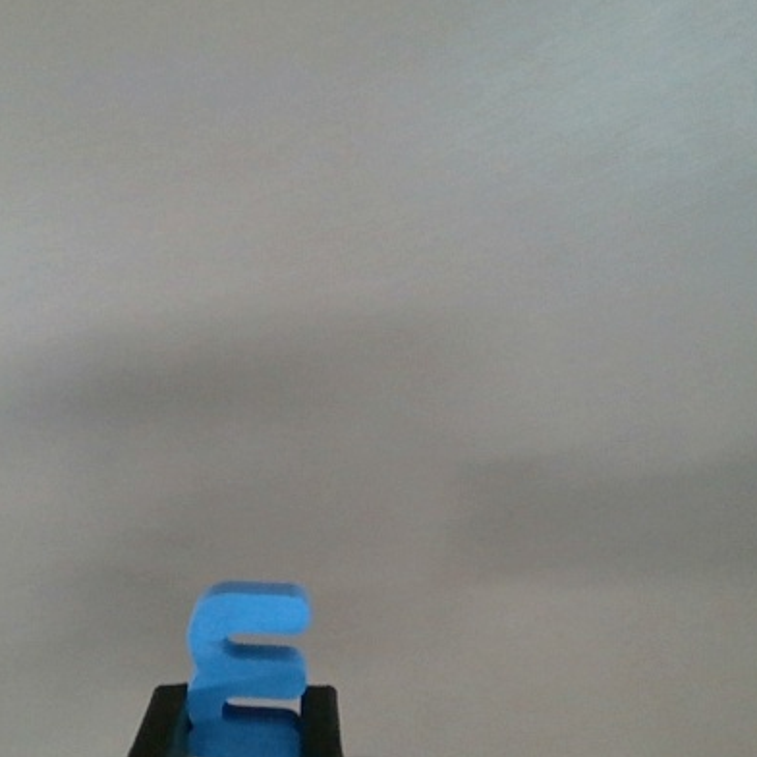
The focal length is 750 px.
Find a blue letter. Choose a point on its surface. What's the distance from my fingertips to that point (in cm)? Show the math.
Where the fingertips would meet: at (244, 723), depth: about 16.4 cm
Blue letter: at (246, 676), depth: about 14.8 cm
Forward = object depth - fingertip depth = 14.8 - 16.4 = -1.6 cm
Right of the fingertips: about 0.1 cm
Down from the fingertips: about -1.5 cm
Straight-line distance = sqrt(forward^2 + right^2 + down^2) = sqrt((-1.6)^2 + 0.1^2 + (-1.5)^2) = 2.2 cm
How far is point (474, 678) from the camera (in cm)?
25.9
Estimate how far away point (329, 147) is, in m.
0.219
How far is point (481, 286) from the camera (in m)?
0.224
